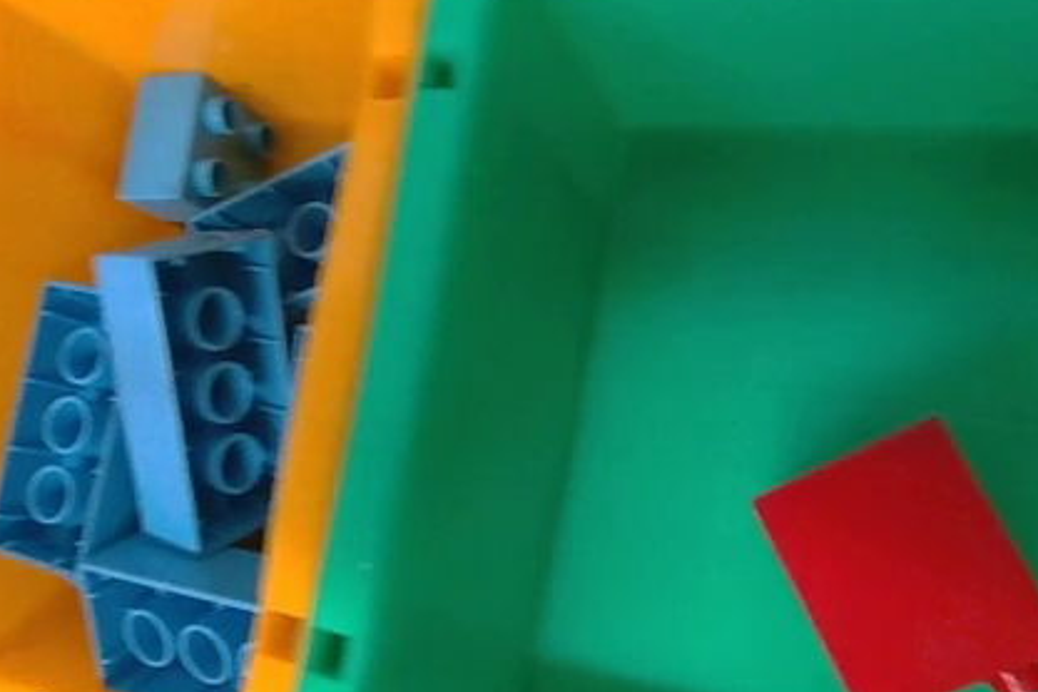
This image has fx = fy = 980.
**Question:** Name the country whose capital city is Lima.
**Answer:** Peru

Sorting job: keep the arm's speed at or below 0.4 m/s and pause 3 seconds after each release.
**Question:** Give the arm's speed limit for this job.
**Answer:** 0.4 m/s

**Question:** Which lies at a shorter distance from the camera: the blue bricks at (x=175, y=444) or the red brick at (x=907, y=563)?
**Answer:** the red brick

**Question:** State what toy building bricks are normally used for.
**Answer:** They are snapped together to build models and structures during play.

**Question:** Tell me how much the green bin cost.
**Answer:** Can't tell from the photo.

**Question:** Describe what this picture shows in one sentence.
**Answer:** An orange bin holding several blue toy bricks sits beside a green bin with a red block-like object at the lower right.

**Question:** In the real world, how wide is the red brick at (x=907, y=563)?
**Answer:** 1.2 inches

